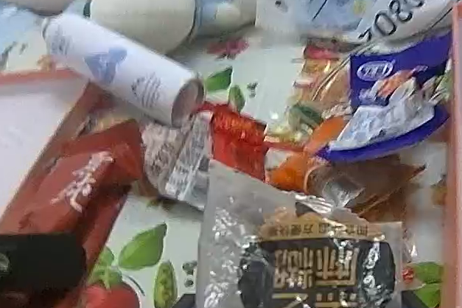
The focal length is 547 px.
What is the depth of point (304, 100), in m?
0.549
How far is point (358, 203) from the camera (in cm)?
41.6
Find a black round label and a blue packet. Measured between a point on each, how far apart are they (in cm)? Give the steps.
Black round label: at (302, 286), depth ≈ 12.8 cm
Blue packet: at (390, 102), depth ≈ 43.6 cm
Gap across the image ≈ 11.5 cm
Depth gap = 43.6 - 12.8 = 30.8 cm
Distance = √(gap across the image² + depth gap²) = √(11.5² + 30.8²) = 32.9 cm
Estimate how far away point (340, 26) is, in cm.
64.0
